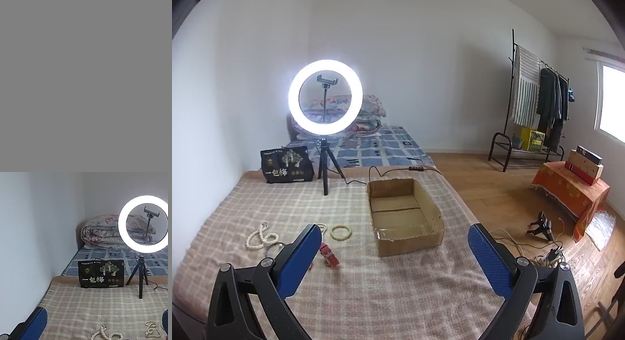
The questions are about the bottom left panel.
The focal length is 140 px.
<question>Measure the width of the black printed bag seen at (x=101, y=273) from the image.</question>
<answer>~15.0 centimeters.</answer>
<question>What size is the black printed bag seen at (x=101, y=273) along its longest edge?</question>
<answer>~23.7 centimeters.</answer>
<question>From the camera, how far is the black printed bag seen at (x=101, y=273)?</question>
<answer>~70.5 centimeters.</answer>
